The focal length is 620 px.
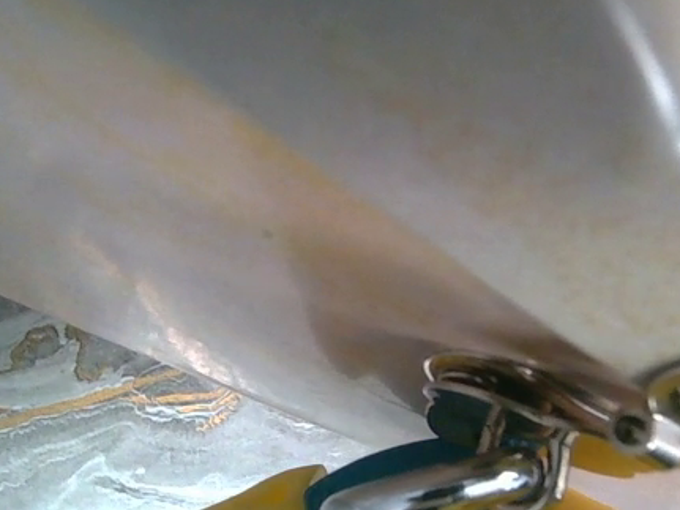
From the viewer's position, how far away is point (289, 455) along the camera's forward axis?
0.155 m

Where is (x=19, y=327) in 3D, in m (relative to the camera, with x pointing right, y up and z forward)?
(-0.064, -0.015, 0.128)

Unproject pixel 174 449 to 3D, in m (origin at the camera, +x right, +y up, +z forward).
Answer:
(-0.037, -0.044, 0.142)

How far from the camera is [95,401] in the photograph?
13.5 cm

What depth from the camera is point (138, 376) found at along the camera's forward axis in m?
0.138

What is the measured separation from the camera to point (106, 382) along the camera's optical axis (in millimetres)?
136

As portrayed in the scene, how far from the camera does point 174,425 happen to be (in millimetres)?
142

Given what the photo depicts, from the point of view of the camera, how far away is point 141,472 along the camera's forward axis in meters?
0.139

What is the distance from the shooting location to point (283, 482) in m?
0.084

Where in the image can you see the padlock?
(425, 499)

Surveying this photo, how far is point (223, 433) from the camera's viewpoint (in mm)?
147
